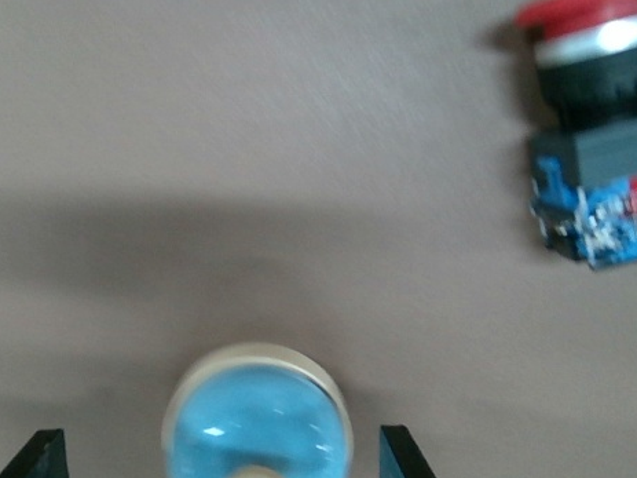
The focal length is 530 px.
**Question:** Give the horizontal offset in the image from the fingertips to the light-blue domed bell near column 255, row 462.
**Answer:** right 10 mm

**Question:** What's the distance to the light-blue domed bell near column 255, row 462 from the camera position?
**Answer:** 158 mm

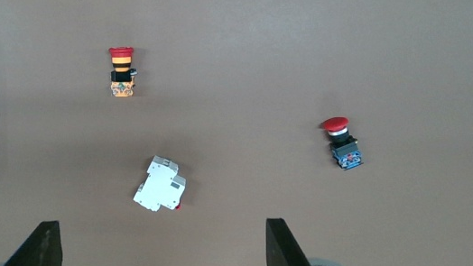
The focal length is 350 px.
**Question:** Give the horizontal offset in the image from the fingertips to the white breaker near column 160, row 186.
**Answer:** left 27 mm

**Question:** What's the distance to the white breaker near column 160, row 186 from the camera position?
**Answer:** 558 mm

